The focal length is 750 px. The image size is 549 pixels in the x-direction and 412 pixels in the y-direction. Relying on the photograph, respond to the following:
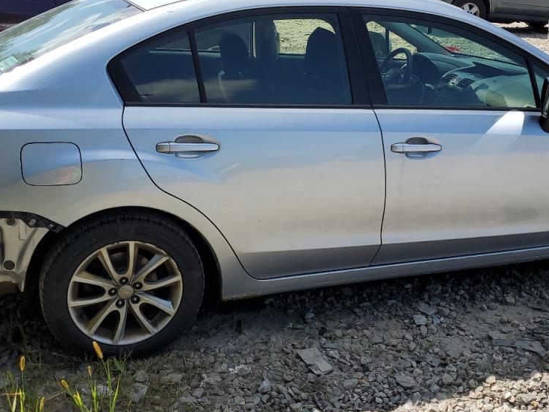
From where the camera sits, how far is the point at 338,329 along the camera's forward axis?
3.82 metres

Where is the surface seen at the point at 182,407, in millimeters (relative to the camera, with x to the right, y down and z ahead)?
(-380, 833, 3163)

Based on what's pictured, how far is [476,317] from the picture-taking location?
3966mm

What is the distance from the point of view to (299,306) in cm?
404

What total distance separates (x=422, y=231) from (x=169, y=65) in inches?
57.6

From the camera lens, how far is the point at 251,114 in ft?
11.1

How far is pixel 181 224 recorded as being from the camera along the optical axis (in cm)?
331

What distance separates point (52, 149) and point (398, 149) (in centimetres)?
155

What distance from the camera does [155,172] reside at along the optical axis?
124 inches

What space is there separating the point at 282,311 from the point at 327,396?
76 centimetres

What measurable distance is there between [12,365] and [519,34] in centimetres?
1394

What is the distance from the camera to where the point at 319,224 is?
351 cm

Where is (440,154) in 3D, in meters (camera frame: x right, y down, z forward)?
(0.80, -0.25, 3.62)

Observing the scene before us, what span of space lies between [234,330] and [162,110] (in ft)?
3.91

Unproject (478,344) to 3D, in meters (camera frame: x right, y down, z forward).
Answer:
(1.01, 0.68, 3.71)

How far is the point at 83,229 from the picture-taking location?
10.3 ft

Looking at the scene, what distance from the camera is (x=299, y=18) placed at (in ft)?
11.9

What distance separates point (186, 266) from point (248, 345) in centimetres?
58

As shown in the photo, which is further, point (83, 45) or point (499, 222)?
point (499, 222)
